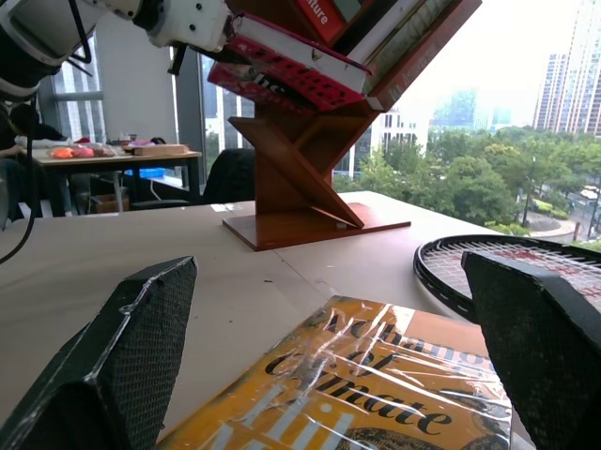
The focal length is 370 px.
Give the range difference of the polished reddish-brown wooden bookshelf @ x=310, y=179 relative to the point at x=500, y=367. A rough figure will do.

about 0.45 m

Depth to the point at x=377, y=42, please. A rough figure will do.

about 0.49 m

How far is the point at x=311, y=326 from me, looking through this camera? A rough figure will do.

about 0.29 m

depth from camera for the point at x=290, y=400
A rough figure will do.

about 0.21 m

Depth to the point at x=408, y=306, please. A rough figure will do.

about 0.35 m

